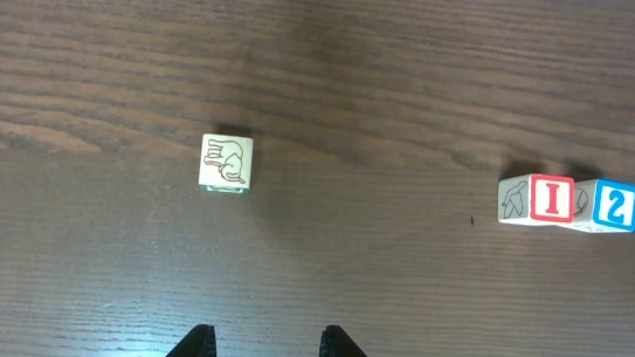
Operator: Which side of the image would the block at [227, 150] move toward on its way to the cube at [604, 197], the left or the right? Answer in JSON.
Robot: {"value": "right"}
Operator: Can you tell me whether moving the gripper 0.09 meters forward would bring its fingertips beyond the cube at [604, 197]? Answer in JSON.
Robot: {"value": false}
